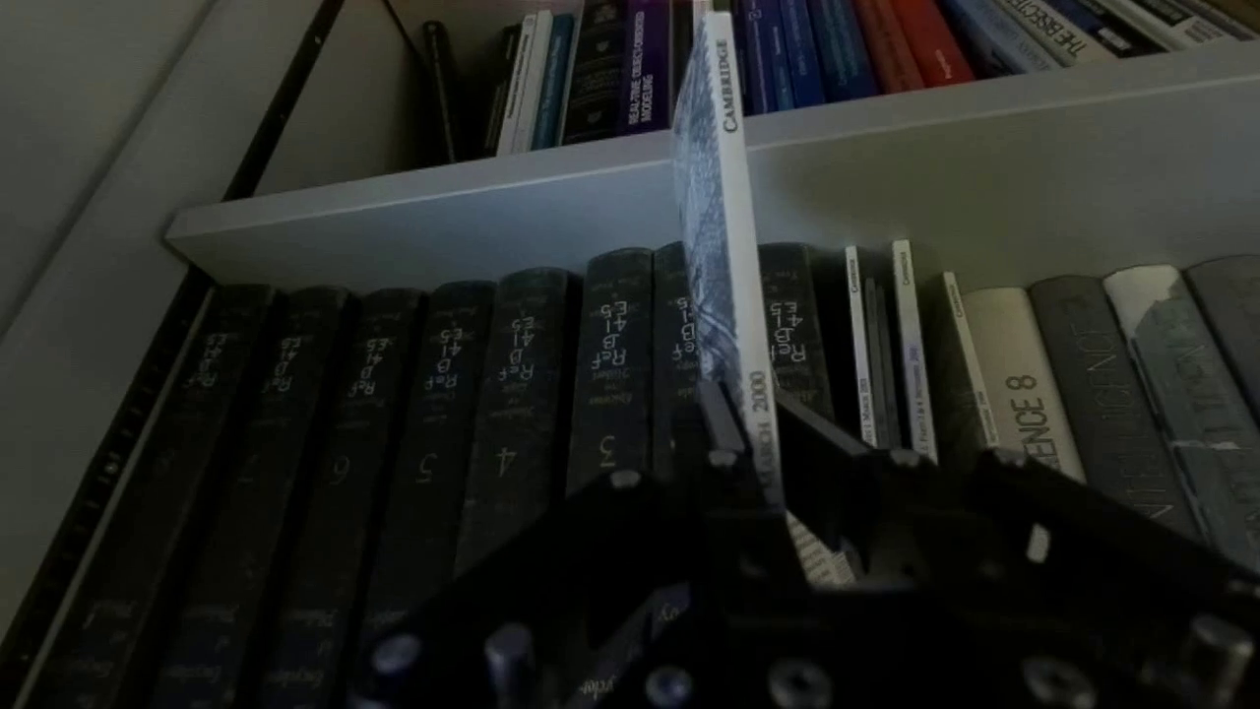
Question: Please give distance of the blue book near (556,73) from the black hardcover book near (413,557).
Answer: I'd say 48.4 cm.

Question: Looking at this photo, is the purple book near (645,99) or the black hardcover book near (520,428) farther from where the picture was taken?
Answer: It's the purple book.

